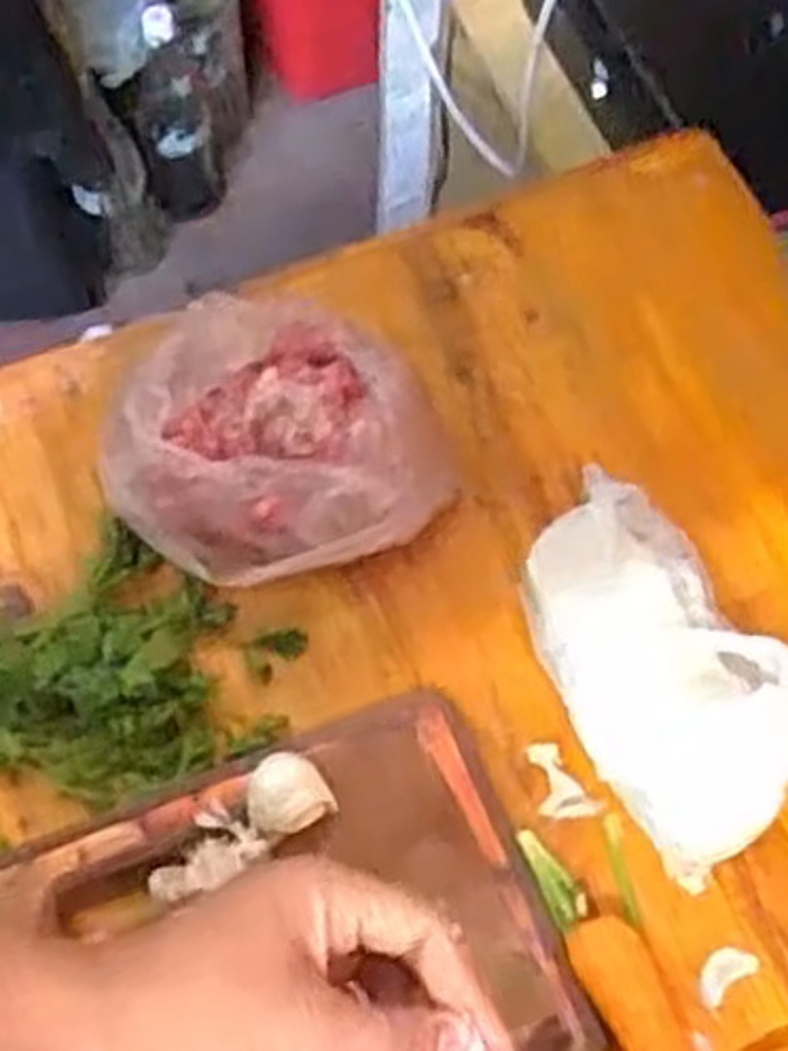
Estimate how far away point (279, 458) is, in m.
0.665
